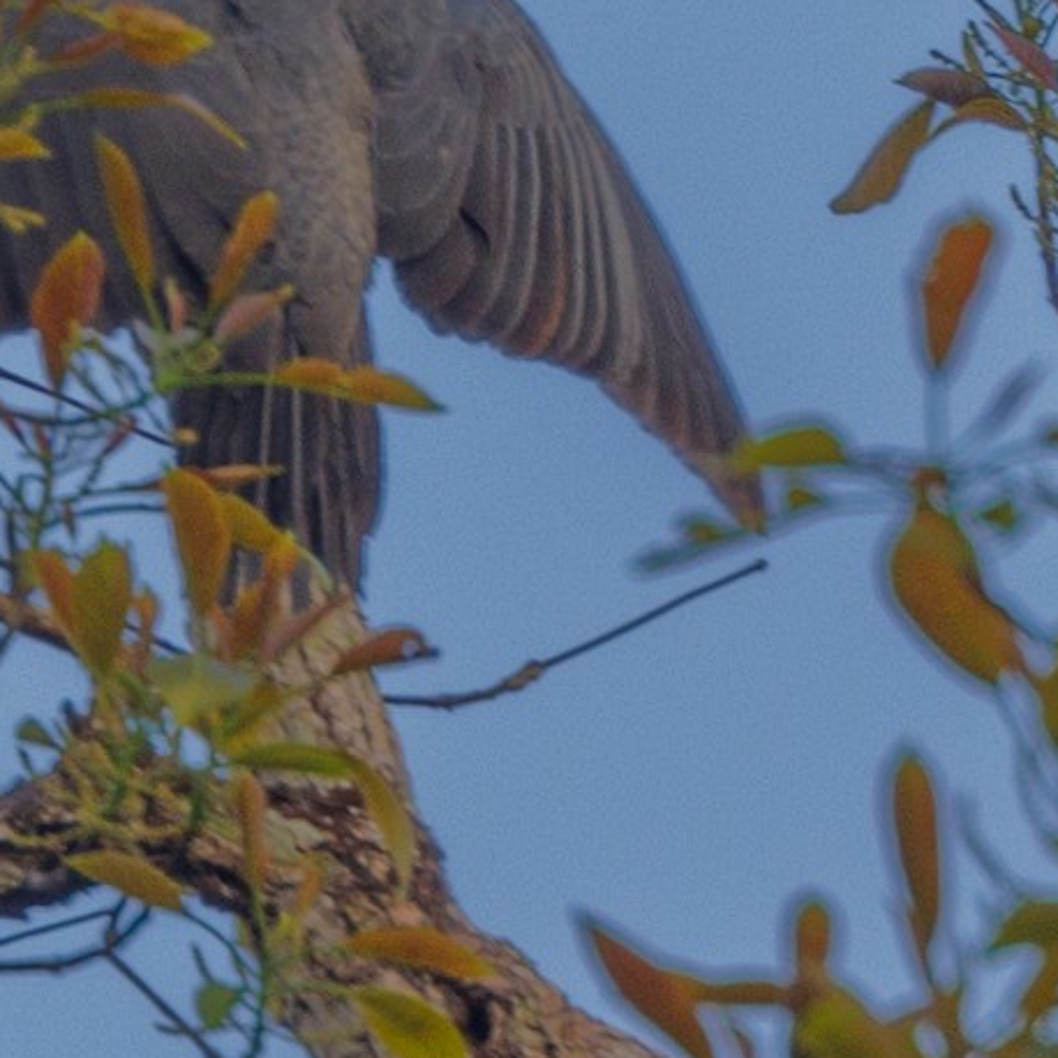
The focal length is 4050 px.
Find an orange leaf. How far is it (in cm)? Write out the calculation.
Pixel: (918, 848)
Opposite edges: (911, 754), (927, 950)
Apparent size = sqrt((927 - 911)**2 + (950 - 754)**2) = 197 px
True size ~ 7.6 cm
Depth = focal length * true size / apparent size = 4050 * 7.6 / 197 = 156.2 cm
